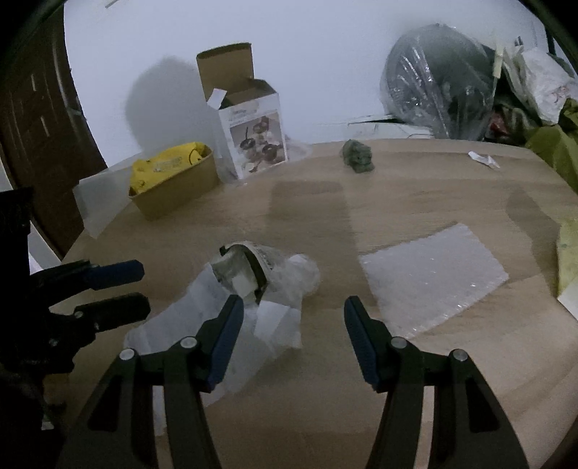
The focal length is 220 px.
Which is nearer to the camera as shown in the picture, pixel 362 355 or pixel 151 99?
pixel 362 355

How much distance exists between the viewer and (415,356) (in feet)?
0.212

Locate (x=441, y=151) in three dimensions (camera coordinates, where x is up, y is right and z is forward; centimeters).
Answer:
(16.4, 27.4, 31.4)

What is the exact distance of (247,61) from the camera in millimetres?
267

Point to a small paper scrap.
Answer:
(482, 159)

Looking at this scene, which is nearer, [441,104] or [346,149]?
[346,149]

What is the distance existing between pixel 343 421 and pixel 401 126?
712mm

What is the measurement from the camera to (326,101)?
1.802 feet

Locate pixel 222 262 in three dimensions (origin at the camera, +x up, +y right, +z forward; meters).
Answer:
(-0.018, -0.056, 0.172)

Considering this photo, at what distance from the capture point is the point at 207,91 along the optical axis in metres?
0.282

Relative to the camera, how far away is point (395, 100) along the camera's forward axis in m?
0.510

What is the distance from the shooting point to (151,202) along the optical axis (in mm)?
297

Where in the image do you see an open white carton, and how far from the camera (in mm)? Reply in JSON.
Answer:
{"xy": [253, 134], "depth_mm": 297}

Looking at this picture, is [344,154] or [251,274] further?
[344,154]

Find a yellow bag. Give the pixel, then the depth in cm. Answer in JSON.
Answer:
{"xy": [161, 166], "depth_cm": 30.6}

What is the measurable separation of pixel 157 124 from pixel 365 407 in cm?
72.6

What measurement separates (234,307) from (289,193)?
20.8cm

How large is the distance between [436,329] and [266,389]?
130 millimetres

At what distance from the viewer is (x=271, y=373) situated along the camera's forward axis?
0.136m

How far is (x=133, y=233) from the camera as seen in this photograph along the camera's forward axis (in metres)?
0.306
